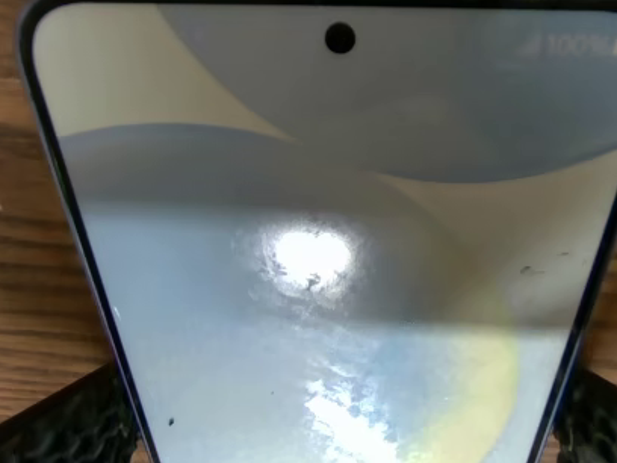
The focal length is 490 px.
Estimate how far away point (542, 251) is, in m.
0.069
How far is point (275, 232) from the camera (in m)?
0.069
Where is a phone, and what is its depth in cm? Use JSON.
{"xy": [345, 152], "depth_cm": 6.2}
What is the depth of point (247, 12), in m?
0.055
